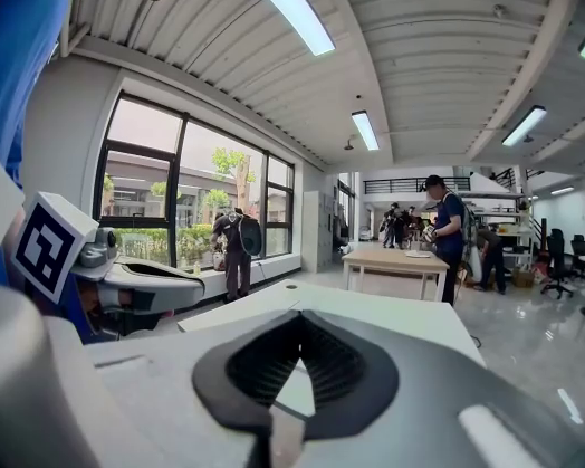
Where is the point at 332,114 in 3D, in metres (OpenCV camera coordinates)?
(0.629, -1.945, 2.332)

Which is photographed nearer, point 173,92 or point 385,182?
point 173,92

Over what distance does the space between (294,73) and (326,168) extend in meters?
3.317

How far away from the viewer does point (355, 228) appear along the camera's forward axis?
548.3cm

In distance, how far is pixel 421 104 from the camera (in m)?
1.667

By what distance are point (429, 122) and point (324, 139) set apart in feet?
6.691

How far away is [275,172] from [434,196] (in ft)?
9.958

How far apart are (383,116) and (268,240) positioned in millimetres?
3079

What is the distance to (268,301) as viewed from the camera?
2.158 feet

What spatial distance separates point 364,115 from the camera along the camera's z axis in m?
1.781

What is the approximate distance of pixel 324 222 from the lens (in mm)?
3914

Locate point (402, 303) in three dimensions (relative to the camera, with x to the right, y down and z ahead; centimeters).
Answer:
(44.6, 28.8, 58.6)

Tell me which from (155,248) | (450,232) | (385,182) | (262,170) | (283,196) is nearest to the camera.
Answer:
(450,232)

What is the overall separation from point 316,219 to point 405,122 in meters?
2.575

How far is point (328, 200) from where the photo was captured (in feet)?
13.329

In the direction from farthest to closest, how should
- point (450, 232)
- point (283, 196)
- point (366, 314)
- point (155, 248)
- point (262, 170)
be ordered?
point (283, 196)
point (262, 170)
point (155, 248)
point (450, 232)
point (366, 314)

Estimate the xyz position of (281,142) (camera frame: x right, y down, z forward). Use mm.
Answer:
(-220, -1782, 3023)

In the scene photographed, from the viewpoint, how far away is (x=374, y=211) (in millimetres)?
5164

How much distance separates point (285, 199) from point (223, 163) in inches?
66.78

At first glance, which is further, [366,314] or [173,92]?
[173,92]

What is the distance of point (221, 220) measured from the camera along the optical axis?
2.253 metres

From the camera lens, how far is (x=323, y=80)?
1628mm

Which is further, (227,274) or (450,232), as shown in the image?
(227,274)
